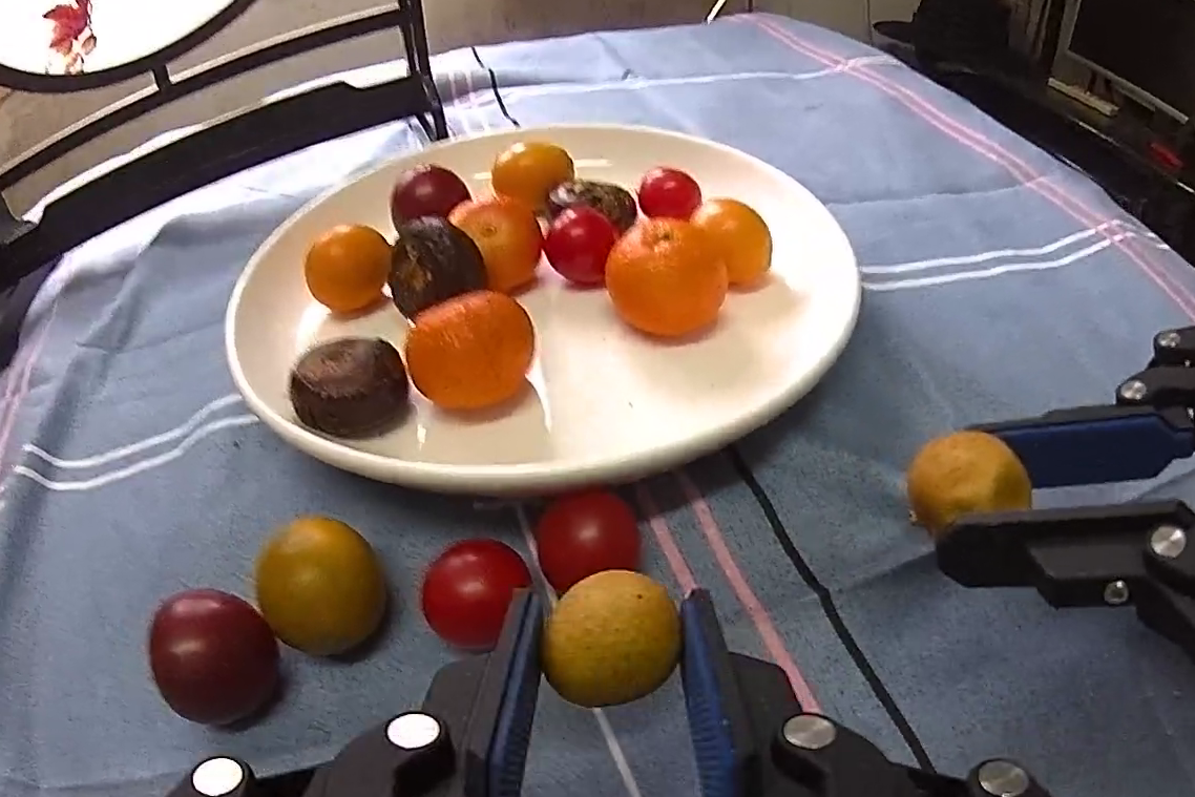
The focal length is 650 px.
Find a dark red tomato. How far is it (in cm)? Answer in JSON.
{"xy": [468, 587], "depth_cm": 16.0}
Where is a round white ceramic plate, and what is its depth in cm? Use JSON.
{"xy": [614, 402], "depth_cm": 22.3}
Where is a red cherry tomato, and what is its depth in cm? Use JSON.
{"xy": [579, 242], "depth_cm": 25.5}
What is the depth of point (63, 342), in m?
0.280
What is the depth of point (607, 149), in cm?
33.2
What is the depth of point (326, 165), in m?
0.403
